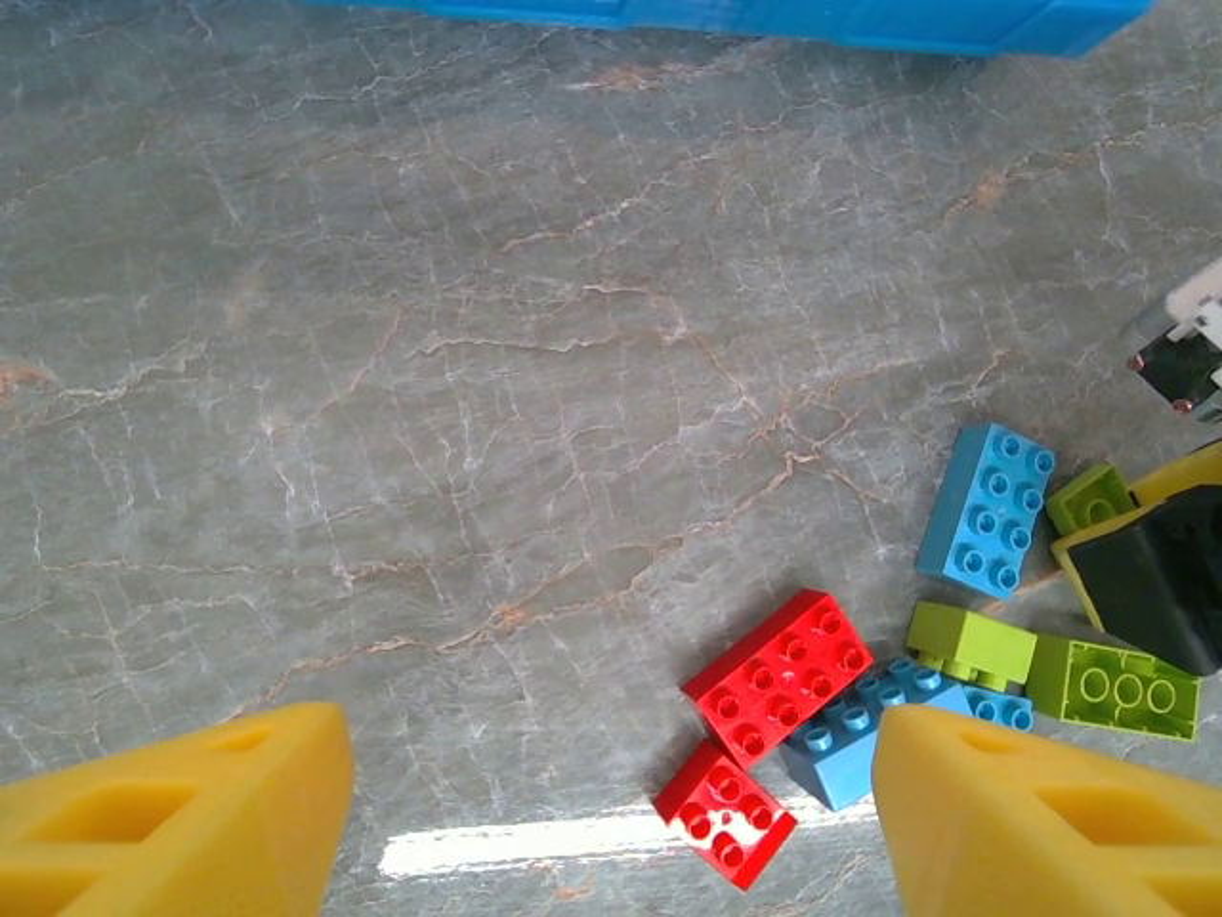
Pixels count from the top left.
**Regardless of apparent size in the photo, which is smaller, the light blue brick near (990, 497) or the green brick near (965, 644)?**
The green brick

**In camera-relative terms, what left/right, up/down and forward/back movement carries the light blue brick near (990, 497) to the position of the small red studded plastic brick near (774, 679)?**
3.6 inches to the left, then 2.5 inches down, then 1.1 inches back

**the move from the light blue brick near (990, 497) to the green brick near (965, 644) in camera left/right, up/down, forward/back?**
0.8 inches to the left, then 2.1 inches down, then 0.8 inches back

**Is the small red studded plastic brick near (774, 679) narrow enough to fit between gripper fingers opened all the way to 0.57 inches?**
No

